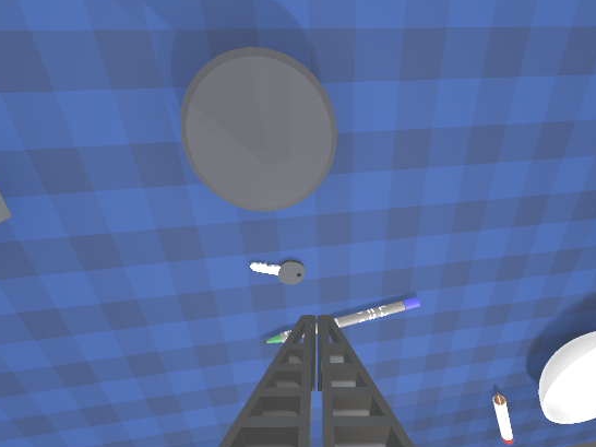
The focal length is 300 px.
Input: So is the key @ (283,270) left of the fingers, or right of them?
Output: left
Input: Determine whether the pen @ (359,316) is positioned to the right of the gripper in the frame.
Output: Yep
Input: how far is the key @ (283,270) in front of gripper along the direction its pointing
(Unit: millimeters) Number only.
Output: 94
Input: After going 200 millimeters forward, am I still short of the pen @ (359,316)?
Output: Nope
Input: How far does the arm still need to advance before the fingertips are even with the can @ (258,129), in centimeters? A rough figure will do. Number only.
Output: 7
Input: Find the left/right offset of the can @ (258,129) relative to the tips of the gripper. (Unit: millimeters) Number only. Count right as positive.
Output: -31
